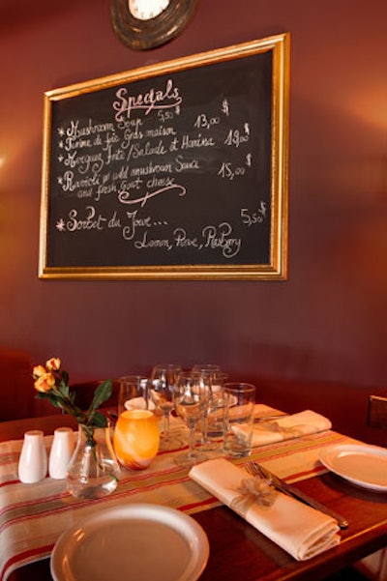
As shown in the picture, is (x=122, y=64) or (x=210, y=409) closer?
(x=210, y=409)

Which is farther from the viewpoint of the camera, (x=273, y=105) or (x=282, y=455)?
(x=273, y=105)

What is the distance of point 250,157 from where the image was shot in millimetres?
2061

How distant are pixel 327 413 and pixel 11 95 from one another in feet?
9.18

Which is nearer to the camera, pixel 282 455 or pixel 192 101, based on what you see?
pixel 282 455

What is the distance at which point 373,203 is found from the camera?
182 cm

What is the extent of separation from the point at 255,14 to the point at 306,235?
1.14 meters

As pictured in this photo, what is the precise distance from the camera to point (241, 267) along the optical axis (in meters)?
2.06

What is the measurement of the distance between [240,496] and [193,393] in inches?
12.3

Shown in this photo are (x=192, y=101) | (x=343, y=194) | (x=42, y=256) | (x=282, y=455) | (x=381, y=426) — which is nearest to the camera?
(x=282, y=455)

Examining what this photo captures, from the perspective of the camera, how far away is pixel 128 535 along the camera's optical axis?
0.71 m

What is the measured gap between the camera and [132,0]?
2.41m

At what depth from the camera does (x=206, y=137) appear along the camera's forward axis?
2.18 m

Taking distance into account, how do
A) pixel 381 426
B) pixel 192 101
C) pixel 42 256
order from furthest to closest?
pixel 42 256 → pixel 192 101 → pixel 381 426

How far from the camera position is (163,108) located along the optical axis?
2.31 metres

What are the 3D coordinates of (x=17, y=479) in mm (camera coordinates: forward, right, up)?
(903, -377, -407)

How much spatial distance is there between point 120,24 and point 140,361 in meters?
1.95

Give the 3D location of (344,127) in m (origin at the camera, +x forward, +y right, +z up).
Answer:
(1.89, 0.68, 0.73)

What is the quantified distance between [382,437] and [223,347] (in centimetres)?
81

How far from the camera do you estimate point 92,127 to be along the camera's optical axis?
2.52 metres

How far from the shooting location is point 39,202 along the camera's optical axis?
2732mm

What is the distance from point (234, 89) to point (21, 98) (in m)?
1.55

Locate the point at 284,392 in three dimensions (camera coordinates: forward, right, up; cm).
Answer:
(200, 43, -49)
